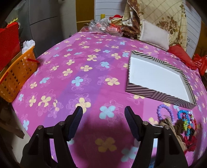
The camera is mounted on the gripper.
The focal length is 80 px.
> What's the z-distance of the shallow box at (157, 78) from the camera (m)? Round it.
I'd say 0.26 meters.
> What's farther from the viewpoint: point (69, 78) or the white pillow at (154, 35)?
It's the white pillow at (154, 35).
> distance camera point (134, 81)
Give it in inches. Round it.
I'd estimate 10 inches.
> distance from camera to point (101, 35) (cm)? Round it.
Maybe 65 centimeters.
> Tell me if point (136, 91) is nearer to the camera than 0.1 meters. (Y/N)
N
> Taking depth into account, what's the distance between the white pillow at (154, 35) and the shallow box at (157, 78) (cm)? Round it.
80 centimeters
